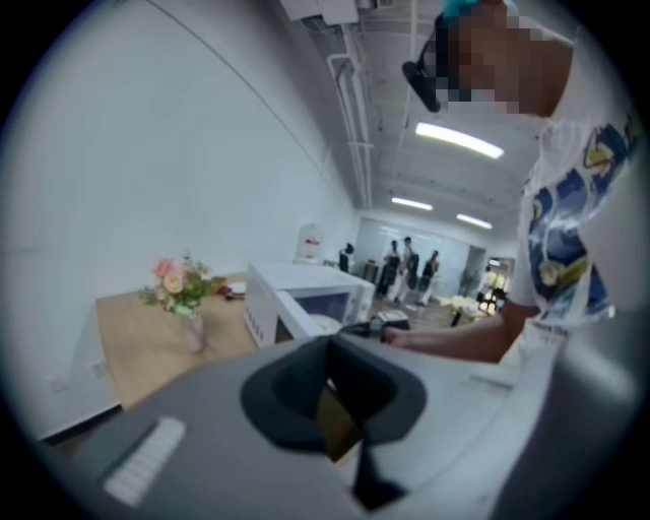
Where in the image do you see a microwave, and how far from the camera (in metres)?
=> 304,289, 0.41 m
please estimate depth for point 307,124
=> That's 1.48 m.
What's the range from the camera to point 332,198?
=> 2.84 m, roughly.
